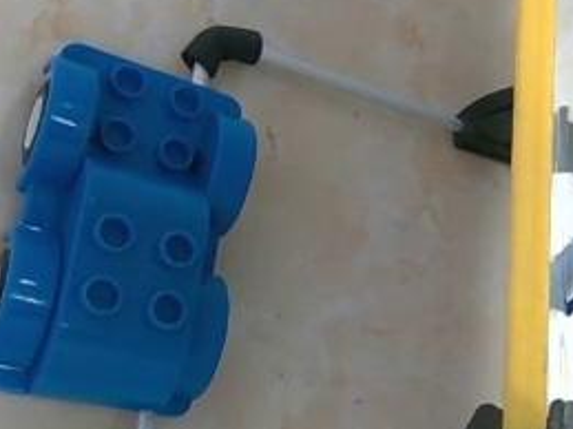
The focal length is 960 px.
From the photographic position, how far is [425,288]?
1.093 feet

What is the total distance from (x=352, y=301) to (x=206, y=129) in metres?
0.076

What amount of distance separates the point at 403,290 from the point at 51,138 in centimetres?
12.4

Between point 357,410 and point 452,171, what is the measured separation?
9.6 centimetres

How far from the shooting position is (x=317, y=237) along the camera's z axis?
0.321 m

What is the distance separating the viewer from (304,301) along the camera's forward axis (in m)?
0.313

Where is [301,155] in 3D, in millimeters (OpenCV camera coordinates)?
(6, -19, 325)

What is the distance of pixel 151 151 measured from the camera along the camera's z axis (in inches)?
10.99

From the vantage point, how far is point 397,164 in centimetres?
34.0

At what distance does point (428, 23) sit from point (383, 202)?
74 mm

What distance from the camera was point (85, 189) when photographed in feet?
0.842

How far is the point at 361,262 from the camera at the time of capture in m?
0.325

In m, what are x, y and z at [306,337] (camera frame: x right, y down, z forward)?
(0.007, 0.039, 0.310)

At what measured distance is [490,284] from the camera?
34.6 cm

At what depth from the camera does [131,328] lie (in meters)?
0.251

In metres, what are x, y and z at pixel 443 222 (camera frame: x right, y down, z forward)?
(0.056, 0.002, 0.342)
